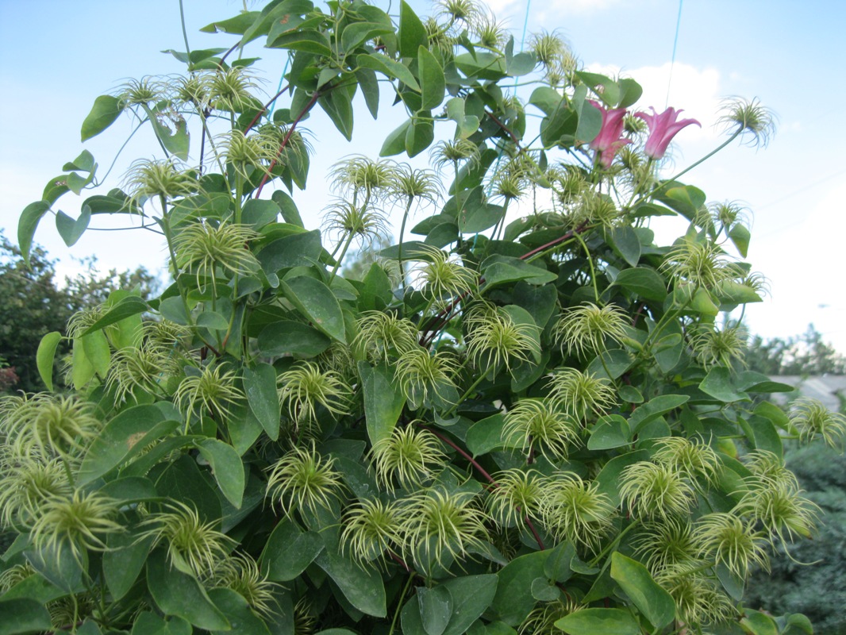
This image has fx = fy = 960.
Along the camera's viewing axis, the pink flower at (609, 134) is 84.0 centimeters out.
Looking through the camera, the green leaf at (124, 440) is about 60.6 centimeters away.
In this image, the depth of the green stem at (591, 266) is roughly 80.4 centimeters.
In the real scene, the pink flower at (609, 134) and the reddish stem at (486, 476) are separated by 32.3 centimeters, point to point.
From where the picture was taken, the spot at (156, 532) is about 60.8 centimeters away.
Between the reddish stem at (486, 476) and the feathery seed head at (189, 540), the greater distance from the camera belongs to the reddish stem.
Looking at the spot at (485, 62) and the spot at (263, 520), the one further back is the spot at (485, 62).
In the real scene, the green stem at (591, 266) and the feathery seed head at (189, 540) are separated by 39.4 centimeters, point to point.
